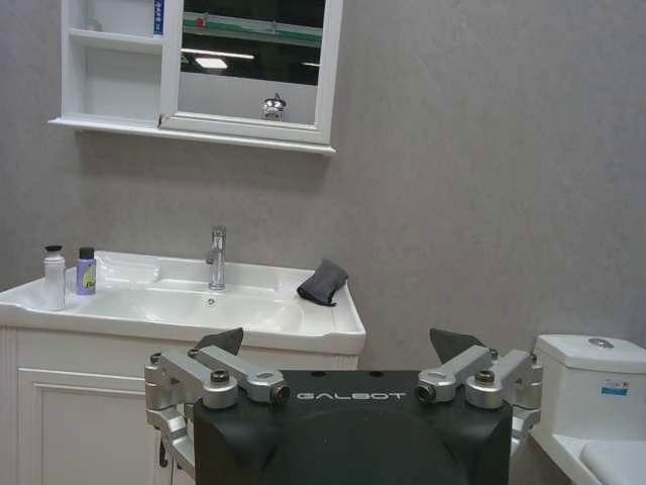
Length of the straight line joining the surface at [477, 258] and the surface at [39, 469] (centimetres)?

130.6

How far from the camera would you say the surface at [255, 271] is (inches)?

49.9

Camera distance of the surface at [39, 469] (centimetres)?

85.7

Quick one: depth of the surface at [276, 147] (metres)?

1.121

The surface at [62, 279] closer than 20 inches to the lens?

no

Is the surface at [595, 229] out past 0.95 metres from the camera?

yes

